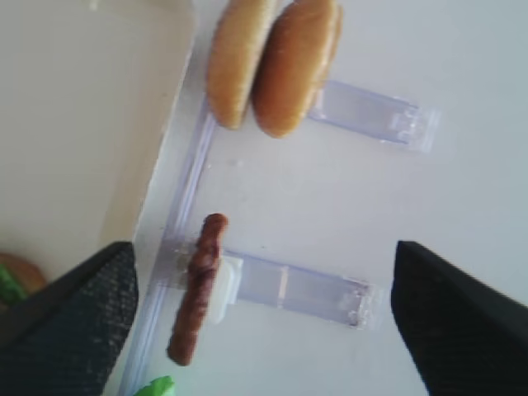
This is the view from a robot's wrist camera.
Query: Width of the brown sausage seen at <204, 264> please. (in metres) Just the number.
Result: 0.013
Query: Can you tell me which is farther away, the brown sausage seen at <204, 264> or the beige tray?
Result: beige tray
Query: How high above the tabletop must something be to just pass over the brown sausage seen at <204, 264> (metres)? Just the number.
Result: 0.096
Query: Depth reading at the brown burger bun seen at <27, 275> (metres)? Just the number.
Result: 0.281
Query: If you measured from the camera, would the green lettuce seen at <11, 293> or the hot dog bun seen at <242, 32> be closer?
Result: hot dog bun
